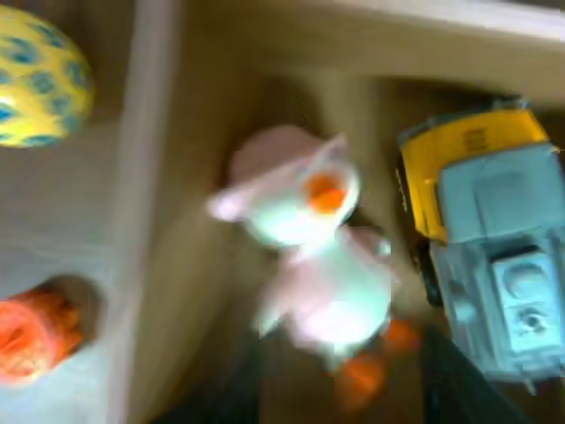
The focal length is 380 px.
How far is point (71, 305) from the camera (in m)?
0.240
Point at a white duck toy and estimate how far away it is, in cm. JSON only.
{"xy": [312, 271], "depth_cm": 16.2}
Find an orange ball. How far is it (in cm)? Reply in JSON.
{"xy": [27, 333], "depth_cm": 21.8}
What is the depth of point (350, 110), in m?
0.198
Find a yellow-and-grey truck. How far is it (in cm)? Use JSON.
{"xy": [505, 237], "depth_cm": 12.6}
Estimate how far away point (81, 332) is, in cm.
24.1
